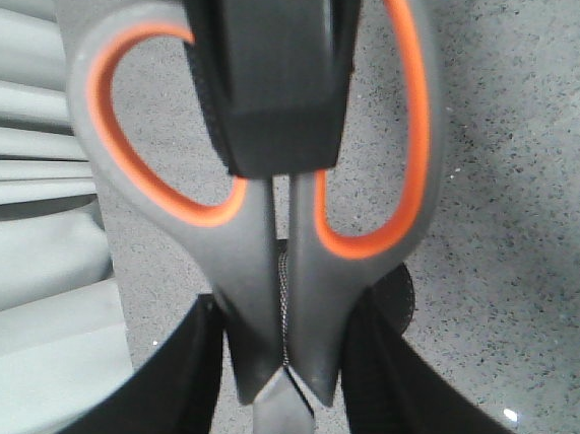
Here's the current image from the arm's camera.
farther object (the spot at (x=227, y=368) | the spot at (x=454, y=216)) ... The spot at (x=454, y=216).
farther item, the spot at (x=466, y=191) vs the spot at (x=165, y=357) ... The spot at (x=466, y=191).
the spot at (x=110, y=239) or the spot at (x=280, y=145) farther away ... The spot at (x=110, y=239).
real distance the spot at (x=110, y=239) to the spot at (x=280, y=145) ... 55.5 centimetres.
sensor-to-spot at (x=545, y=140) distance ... 30.6 centimetres.
